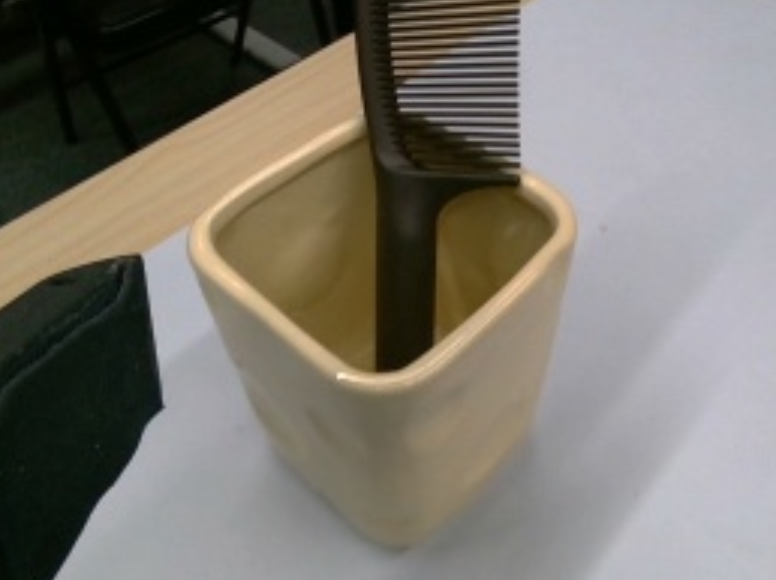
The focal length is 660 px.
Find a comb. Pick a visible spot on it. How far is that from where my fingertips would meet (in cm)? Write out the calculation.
Where the fingertips would meet: at (485, 288), depth ≈ 11.2 cm
Comb: at (443, 52), depth ≈ 18.1 cm
Forward = object depth − fingertip depth = 18.1 − 11.2 = 6.9 cm
Right of the fingertips ≈ -0.5 cm
Down from the fingertips ≈ -6.4 cm
Distance = √(forward² + right² + down²) = √(6.9² + (-0.5)² + (-6.4)²) = 9.4 cm
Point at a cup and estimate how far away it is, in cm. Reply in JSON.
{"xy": [392, 413], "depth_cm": 14.5}
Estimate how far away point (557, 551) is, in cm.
22.2
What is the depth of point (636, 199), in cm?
33.3
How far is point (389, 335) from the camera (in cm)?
20.0
